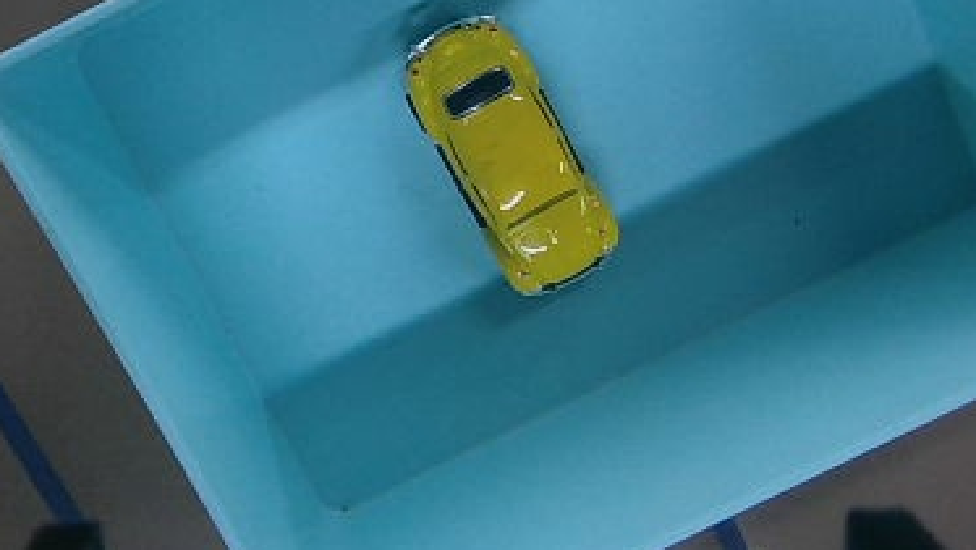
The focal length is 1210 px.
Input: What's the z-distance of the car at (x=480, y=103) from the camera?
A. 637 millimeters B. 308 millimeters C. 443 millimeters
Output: C. 443 millimeters
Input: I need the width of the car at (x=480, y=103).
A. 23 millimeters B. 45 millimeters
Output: B. 45 millimeters
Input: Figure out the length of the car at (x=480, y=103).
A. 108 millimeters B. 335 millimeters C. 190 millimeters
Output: A. 108 millimeters
